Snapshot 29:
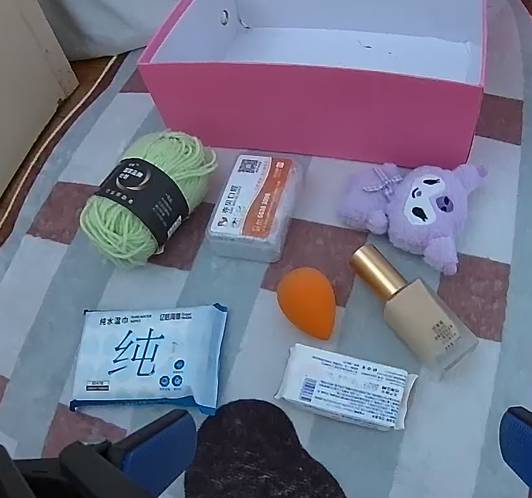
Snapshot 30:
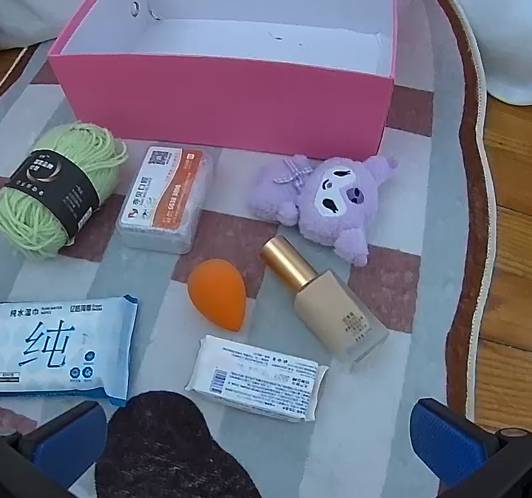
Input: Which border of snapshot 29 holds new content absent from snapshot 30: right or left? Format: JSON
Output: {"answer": "left"}
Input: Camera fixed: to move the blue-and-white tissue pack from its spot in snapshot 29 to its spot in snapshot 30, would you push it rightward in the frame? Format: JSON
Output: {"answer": "no"}
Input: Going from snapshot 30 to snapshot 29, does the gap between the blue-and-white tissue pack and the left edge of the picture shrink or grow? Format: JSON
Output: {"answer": "grow"}
